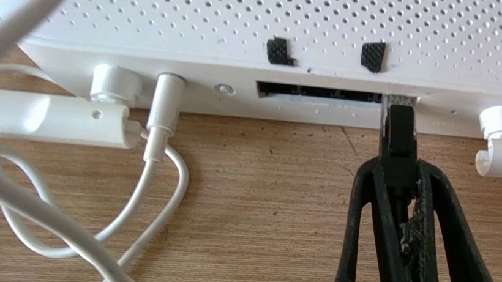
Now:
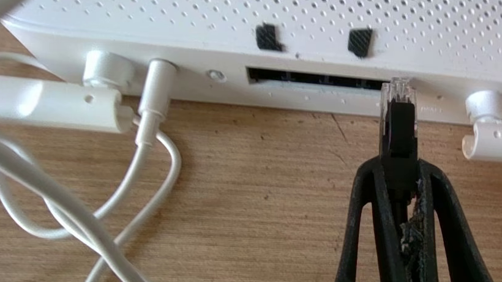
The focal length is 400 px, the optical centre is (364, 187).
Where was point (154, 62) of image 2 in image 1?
[163, 76]
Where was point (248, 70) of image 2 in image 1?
[259, 84]
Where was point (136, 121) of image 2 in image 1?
[144, 135]
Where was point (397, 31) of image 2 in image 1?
[410, 45]
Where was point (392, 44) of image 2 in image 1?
[405, 58]
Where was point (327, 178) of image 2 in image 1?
[337, 194]
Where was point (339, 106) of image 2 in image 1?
[350, 120]
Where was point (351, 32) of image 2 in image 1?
[364, 46]
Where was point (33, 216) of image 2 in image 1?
[39, 232]
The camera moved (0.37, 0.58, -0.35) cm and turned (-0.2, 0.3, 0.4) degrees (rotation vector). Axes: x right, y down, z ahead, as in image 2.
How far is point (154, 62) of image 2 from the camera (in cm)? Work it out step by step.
In image 1: (163, 76)
Lens distortion: small
Corrected for the turn = (163, 76) rotated by (0.2, -0.3, -0.4) degrees = (159, 76)
Parallax in y = 76 − 62 = 14 px
Pixels from centre = 76 − 187 = -111 px
Depth = (focal length × move down − pixels from centre × move ahead) / parallax = (400 × 0.58 − (-111) × (-0.35)) / 14 = (232 − 38.85) / 14 = 193.15 / 14 = 13.8 cm
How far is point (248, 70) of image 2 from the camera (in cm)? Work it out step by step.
In image 1: (259, 84)
Lens distortion: small
Corrected for the turn = (259, 84) rotated by (0.2, -0.3, -0.4) degrees = (256, 83)
Parallax in y = 83 − 70 = 13 px
Pixels from centre = 83 − 187 = -104 px
Depth = (focal length × move down − pixels from centre × move ahead) / parallax = (400 × 0.58 − (-104) × (-0.35)) / 13 = (232 − 36.4) / 13 = 195.6 / 13 = 15.0 cm
